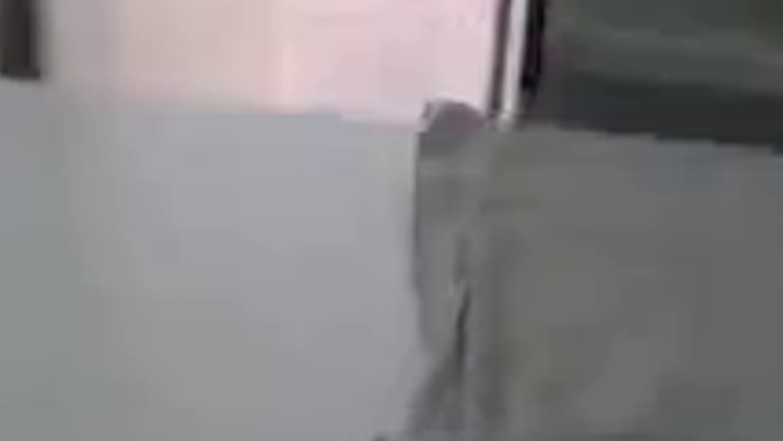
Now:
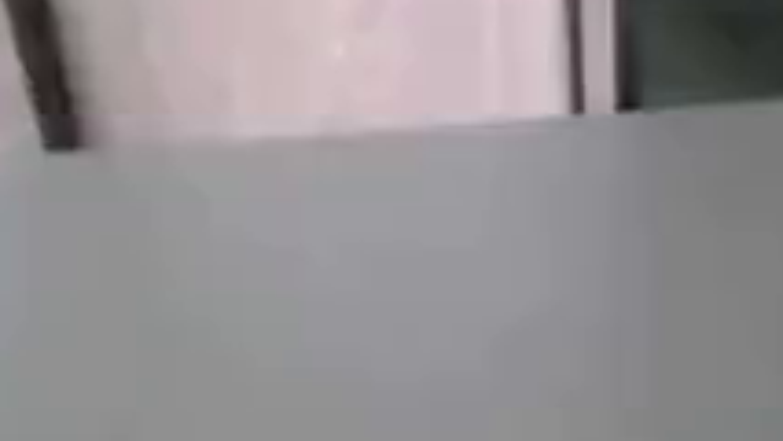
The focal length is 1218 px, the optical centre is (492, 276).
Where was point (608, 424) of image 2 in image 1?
[425, 263]
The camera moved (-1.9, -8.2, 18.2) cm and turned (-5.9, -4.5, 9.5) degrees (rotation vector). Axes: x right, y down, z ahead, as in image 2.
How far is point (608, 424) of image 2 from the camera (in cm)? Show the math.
In image 1: (425, 263)
Lens distortion: small
With the camera's turn undone = (425, 263) rotated by (5.9, 4.5, -9.5) degrees = (509, 141)
Parallax in y = 141 − 424 = -283 px
Pixels from centre = 141 − 276 = -135 px
Depth = (focal length × move down − pixels from centre × move ahead) / parallax = (1218 × (-8.2) − (-135) × 18.2) / (-283) = (-9987.6 − (-2457)) / (-283) = -7530.6 / (-283) = 26.6 cm
